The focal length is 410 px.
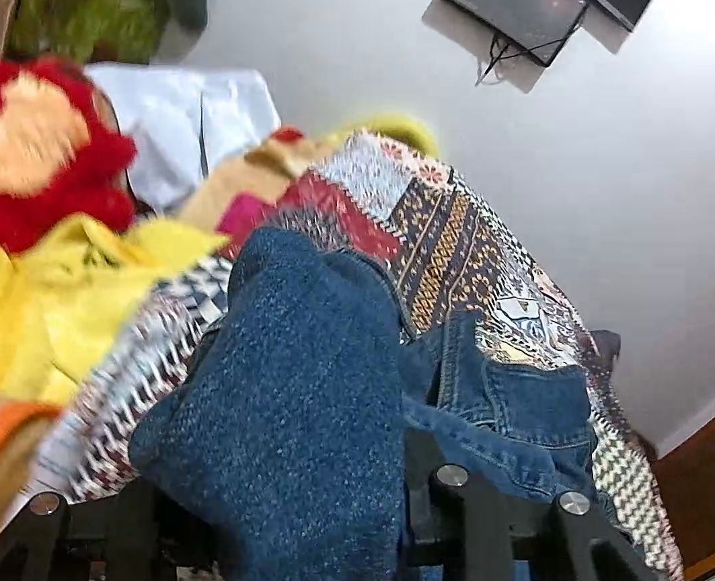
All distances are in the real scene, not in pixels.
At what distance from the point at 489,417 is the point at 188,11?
60.49 inches

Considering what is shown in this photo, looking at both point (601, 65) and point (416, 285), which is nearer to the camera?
point (416, 285)

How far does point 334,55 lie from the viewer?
124.6 cm

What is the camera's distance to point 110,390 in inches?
8.21

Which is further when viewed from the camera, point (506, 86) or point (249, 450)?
point (506, 86)

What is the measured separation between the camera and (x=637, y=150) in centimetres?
116.4

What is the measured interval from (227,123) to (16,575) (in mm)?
752

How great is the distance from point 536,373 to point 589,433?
0.081m

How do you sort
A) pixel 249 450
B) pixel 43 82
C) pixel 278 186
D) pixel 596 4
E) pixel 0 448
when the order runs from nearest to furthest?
1. pixel 249 450
2. pixel 0 448
3. pixel 43 82
4. pixel 278 186
5. pixel 596 4

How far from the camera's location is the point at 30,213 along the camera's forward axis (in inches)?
11.41

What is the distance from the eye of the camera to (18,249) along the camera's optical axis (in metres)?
0.279

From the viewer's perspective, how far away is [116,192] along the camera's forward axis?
0.401 metres

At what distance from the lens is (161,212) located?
51.3 centimetres

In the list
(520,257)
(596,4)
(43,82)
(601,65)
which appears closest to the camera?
(43,82)

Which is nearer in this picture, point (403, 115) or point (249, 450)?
point (249, 450)

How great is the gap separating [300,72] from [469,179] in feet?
2.297

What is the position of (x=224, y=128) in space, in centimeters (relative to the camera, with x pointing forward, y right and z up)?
(67.2, -23.3, 29.3)

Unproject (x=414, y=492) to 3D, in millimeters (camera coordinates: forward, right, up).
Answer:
(76, 12, -40)

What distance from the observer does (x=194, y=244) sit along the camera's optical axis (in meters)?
0.347

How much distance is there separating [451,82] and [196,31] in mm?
956

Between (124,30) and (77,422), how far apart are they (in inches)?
54.92

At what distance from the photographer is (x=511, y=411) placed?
305mm

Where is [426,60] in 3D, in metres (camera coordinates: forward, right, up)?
(1.199, 0.246, 0.751)
